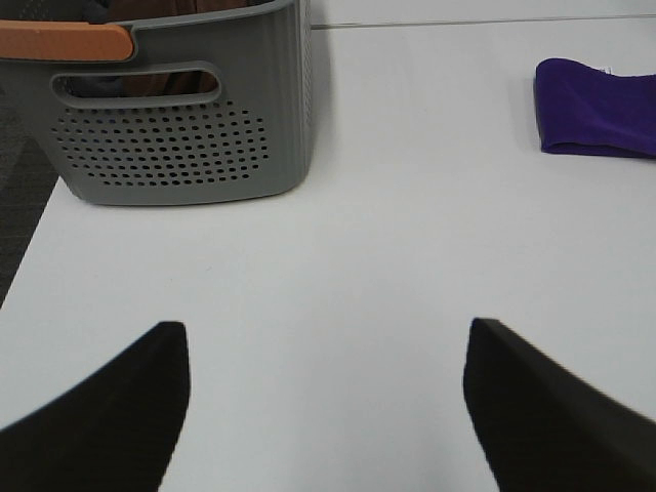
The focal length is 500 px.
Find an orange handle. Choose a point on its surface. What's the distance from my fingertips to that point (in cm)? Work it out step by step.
Where the fingertips would meet: at (325, 356), depth: about 12.1 cm
Orange handle: at (63, 42), depth: about 32.4 cm
Ahead = object depth - fingertip depth = 32.4 - 12.1 = 20.3 cm
Right of the fingertips: about -16.7 cm
Down from the fingertips: about -14.6 cm
Straight-line distance = sqrt(ahead^2 + right^2 + down^2) = sqrt(20.3^2 + (-16.7)^2 + (-14.6)^2) = 30.1 cm
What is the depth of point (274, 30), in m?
0.35
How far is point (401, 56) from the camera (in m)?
0.63
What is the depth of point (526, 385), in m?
0.09
